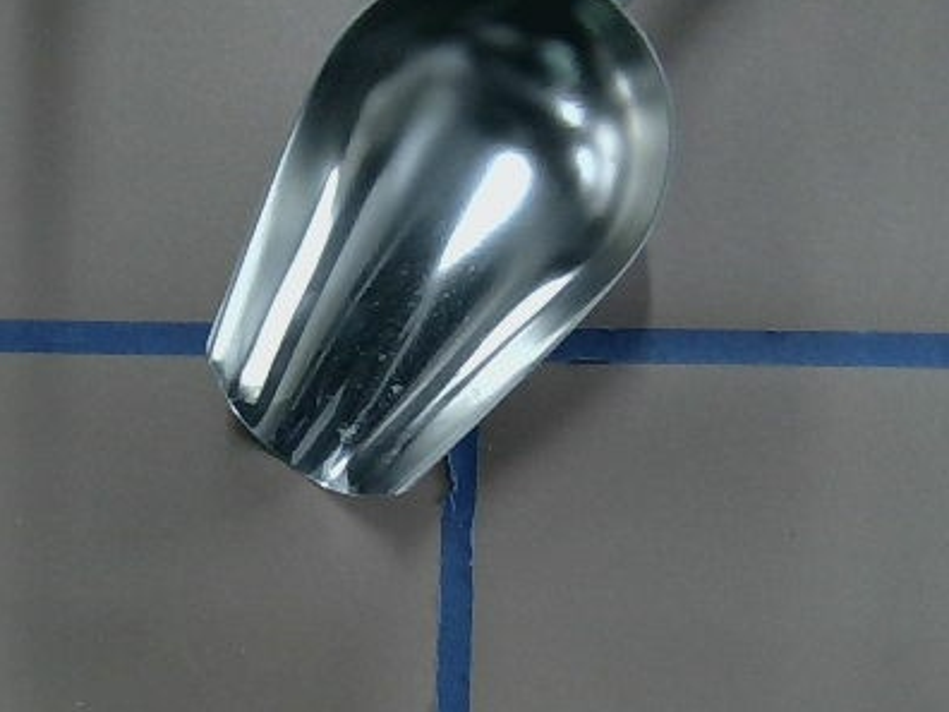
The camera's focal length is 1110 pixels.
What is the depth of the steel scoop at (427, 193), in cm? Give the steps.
Real span ≈ 9.5 cm
Endpoints: (292, 132), (615, 279)
Apparent span = √((615 - 292)² + (279 - 132)²) = 355 px
Distance from the camera = focal length × real span / apparent span = 1110 × 9.5 / 355 = 29.7 cm
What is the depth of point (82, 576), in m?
0.34
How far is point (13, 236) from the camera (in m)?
0.34
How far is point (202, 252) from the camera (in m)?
0.33
